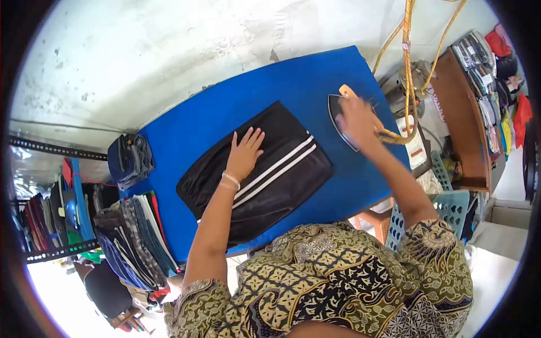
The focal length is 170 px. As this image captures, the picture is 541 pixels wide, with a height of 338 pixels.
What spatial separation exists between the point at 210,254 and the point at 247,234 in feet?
0.763

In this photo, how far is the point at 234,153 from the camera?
48.3 cm

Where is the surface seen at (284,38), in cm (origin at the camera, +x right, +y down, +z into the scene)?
(3.7, -37.4, 43.1)

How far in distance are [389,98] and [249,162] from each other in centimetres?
110.7

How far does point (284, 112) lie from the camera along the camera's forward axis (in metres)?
0.545

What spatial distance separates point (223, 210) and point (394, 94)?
50.14 inches

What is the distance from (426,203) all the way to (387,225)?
0.693 metres

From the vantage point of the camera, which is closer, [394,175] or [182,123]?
[394,175]

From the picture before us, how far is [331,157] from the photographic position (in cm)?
52.5

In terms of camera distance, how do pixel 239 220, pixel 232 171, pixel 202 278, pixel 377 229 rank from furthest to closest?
pixel 377 229 → pixel 239 220 → pixel 232 171 → pixel 202 278

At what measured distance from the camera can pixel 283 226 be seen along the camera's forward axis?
52.3cm

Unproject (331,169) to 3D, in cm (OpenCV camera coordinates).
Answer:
(18.4, 2.5, 52.3)

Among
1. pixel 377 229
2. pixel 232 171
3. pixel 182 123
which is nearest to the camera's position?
pixel 232 171

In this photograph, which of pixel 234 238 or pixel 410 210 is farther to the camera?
pixel 234 238

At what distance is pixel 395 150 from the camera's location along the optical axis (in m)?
0.469

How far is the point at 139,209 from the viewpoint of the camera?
474 millimetres

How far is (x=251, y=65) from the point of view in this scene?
527 millimetres

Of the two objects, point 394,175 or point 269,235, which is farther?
point 269,235

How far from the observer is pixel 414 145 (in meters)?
0.542

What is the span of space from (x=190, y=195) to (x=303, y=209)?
0.368 metres

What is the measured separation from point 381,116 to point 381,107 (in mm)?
34

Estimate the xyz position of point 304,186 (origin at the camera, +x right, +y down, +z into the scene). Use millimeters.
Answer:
(97, 76, 517)

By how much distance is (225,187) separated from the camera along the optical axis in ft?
1.273
